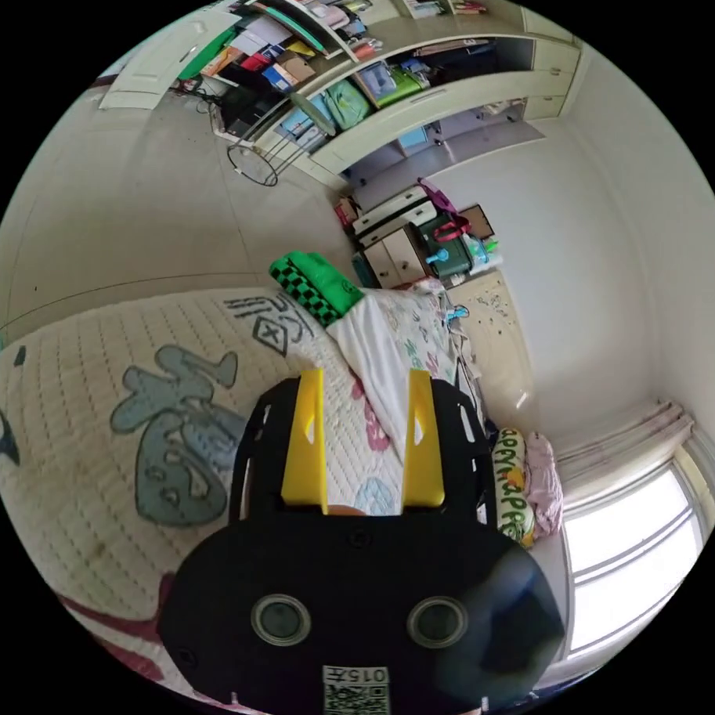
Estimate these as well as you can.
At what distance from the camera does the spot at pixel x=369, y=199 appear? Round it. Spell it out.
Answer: two hundred sixty-two centimetres
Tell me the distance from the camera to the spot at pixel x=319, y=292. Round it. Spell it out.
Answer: thirty-seven centimetres
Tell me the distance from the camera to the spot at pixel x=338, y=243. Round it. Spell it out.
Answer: two hundred seventeen centimetres
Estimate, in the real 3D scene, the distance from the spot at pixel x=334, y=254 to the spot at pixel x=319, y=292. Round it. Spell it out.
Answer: one hundred eighty-seven centimetres
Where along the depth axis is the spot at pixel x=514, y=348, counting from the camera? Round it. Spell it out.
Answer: two hundred forty-eight centimetres
